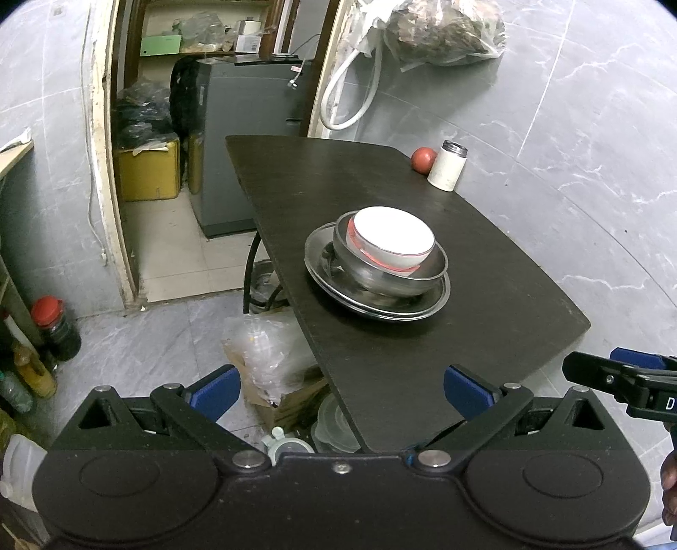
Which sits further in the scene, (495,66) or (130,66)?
(130,66)

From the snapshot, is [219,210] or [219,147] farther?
[219,210]

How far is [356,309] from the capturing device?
0.29 meters

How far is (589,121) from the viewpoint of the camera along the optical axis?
14.67 inches

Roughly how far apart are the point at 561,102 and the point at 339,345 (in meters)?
0.59

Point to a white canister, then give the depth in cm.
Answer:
(446, 165), 64.6 cm

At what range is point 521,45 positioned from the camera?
429 mm

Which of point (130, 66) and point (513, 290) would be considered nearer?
point (513, 290)

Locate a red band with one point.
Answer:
[381,262]

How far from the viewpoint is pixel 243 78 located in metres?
1.01

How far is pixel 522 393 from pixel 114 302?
135.9 centimetres

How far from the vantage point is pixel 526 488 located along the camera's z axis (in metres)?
0.04

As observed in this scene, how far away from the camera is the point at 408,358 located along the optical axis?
294 millimetres

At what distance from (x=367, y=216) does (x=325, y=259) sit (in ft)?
0.21

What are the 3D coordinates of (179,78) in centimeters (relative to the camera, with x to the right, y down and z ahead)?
(-91.0, -117.3, 130.7)

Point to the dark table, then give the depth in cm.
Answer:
(486,270), 46.0 cm

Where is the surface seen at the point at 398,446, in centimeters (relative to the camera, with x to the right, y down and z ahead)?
(4.4, 12.4, 22.3)

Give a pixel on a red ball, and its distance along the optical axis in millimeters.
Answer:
(423, 159), 694 millimeters

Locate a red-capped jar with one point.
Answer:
(57, 323)

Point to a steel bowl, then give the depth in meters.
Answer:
(393,279), 0.289 meters

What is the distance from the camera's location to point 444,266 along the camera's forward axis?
1.062 ft

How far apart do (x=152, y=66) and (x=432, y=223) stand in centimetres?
200.4

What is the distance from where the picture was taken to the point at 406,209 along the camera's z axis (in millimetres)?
545
